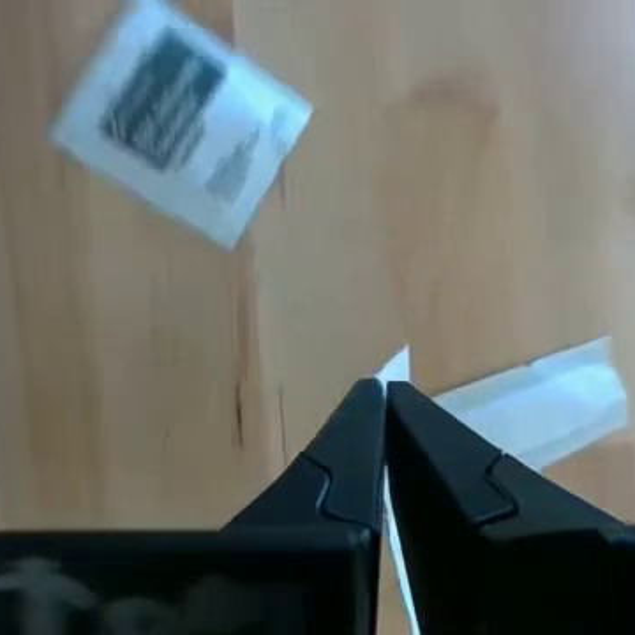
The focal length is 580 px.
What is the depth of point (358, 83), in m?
0.18
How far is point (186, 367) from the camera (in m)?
0.16
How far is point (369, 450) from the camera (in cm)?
7.7
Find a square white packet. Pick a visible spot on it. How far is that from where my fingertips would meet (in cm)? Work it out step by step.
Where the fingertips would meet: at (397, 412), depth: about 10.9 cm
Square white packet: at (180, 122), depth: about 16.2 cm
Ahead = object depth - fingertip depth = 16.2 - 10.9 = 5.3 cm
Right of the fingertips: about -5.6 cm
Down from the fingertips: about -7.2 cm
Total distance = sqrt(ahead^2 + right^2 + down^2) = sqrt(5.3^2 + (-5.6)^2 + (-7.2)^2) = 10.5 cm
